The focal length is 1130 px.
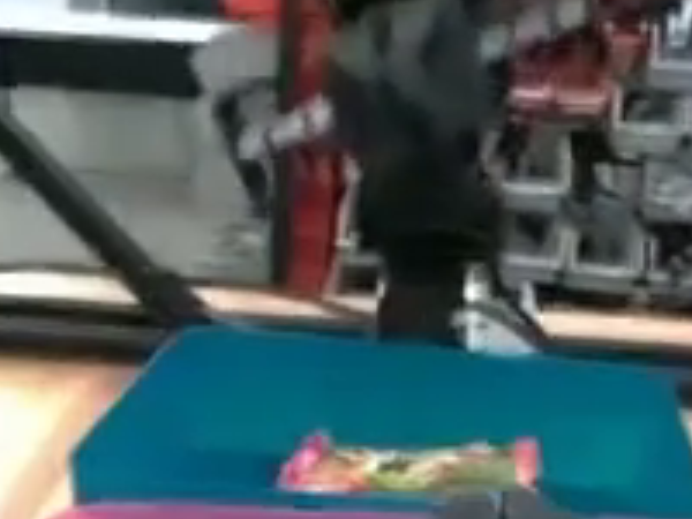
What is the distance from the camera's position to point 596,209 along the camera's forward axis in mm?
2325

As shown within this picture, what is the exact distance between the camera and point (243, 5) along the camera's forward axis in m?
2.808

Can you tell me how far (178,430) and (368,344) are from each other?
10.6 centimetres

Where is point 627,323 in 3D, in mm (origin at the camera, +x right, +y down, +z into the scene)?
(211, 48, 828)

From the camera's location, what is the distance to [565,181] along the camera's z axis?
7.586ft

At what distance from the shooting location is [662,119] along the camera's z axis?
7.076 feet

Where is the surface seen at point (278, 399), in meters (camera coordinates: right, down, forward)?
(-0.035, 0.074, 0.588)

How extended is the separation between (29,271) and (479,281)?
35.2 centimetres

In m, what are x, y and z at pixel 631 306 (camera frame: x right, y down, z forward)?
(0.583, 0.097, 2.266)

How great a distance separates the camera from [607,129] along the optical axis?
218.0cm

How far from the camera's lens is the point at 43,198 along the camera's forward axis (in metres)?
0.710

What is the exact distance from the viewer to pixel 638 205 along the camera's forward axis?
2.226m

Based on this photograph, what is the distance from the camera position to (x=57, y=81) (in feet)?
12.643

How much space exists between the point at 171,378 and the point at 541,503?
470 millimetres

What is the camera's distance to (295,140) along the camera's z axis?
0.536 metres
